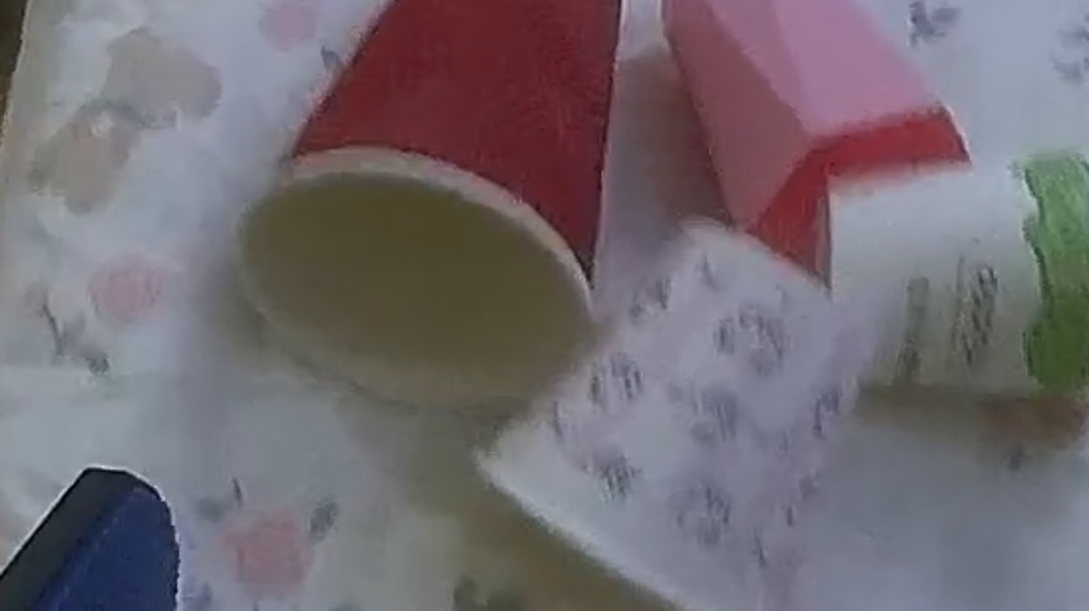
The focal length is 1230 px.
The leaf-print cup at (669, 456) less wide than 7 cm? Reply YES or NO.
YES
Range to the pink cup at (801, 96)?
30.6 cm
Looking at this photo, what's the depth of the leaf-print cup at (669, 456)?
23.6 cm
